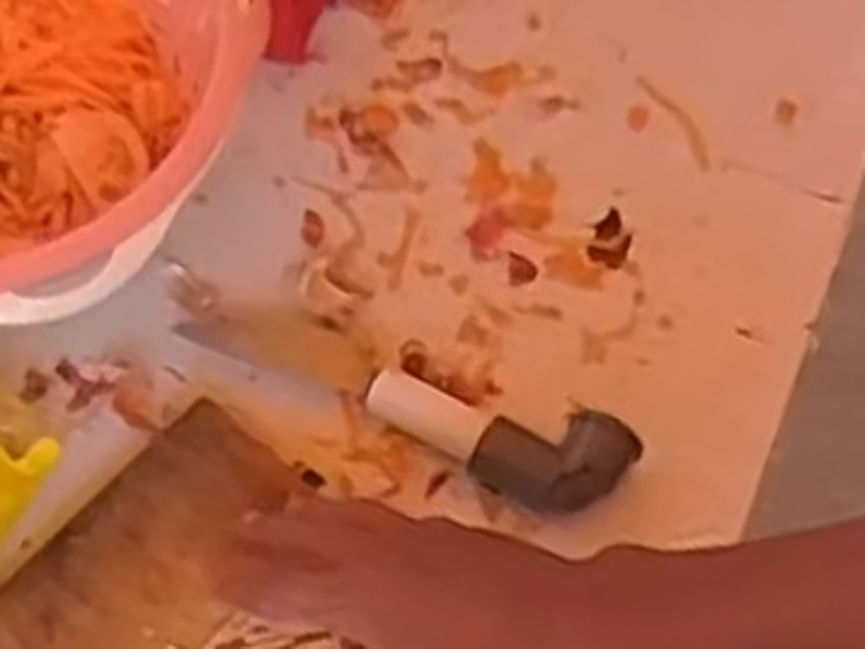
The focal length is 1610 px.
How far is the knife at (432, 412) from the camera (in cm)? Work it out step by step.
Edges: (174, 330), (625, 476)
Physical span across the view ≈ 20.2 cm
Apparent span = √((625 − 174)² + (476 − 330)²) = 474 px
Depth = focal length × physical span ÷ apparent span = 1610 × 20.2 ÷ 474 = 68.6 cm
